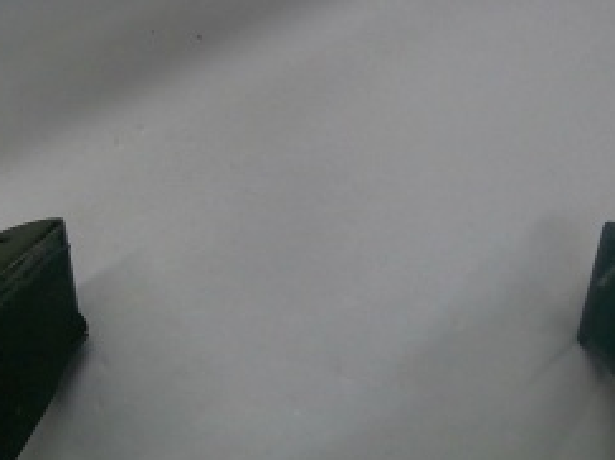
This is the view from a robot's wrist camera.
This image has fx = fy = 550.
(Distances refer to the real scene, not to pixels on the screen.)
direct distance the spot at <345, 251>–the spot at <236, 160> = 3.0 cm
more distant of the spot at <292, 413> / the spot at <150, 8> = the spot at <150, 8>
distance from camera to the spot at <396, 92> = 12.7 cm
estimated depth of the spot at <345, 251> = 10.9 cm
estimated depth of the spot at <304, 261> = 10.8 cm
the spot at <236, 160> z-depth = 11.7 cm
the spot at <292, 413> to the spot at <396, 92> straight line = 7.4 cm
